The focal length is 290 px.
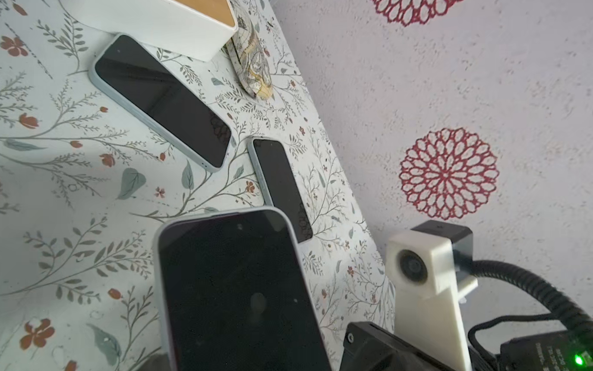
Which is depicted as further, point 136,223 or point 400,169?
point 400,169

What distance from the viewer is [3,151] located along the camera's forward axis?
18.6 cm

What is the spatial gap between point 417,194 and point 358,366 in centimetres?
49.4

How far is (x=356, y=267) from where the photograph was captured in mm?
508

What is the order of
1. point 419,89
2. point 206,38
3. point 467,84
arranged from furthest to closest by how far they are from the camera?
point 419,89
point 467,84
point 206,38

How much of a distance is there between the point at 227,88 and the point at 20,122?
0.24 m

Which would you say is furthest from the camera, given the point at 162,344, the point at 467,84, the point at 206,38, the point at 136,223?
the point at 467,84

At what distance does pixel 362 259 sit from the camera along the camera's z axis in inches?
20.94

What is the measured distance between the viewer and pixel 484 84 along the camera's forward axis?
1.779 feet

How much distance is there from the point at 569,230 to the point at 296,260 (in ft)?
1.96

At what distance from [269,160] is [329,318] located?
0.730 ft

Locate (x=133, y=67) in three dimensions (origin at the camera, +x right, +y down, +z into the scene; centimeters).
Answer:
(-16.0, -10.7, 28.6)

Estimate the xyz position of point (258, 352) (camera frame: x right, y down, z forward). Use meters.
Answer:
(-0.015, 0.061, 0.109)

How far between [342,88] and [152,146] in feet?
1.62

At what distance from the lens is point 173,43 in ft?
1.11

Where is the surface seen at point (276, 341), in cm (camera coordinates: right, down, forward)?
(-0.8, 6.0, 11.4)

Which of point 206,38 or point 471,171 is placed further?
point 471,171

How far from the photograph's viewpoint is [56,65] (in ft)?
0.78

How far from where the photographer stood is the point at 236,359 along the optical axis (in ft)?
0.34

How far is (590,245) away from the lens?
49.8 centimetres

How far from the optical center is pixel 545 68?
1.637 ft

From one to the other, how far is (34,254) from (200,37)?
27.7 centimetres
